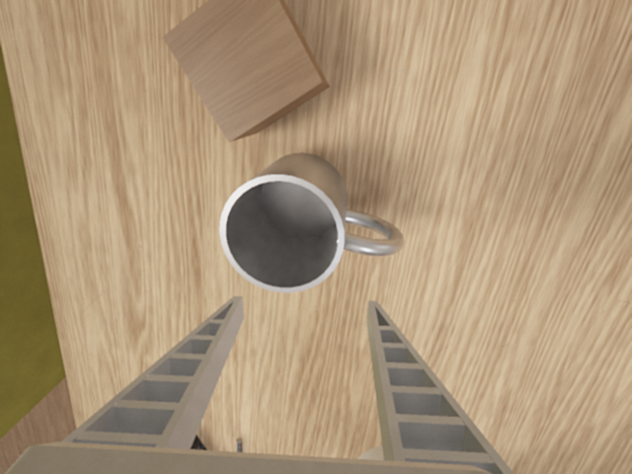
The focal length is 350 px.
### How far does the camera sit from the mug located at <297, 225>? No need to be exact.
26 centimeters

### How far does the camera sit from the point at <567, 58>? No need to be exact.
21 centimeters

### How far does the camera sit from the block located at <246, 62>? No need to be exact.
17 centimeters

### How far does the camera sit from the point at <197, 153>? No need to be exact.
25 centimeters

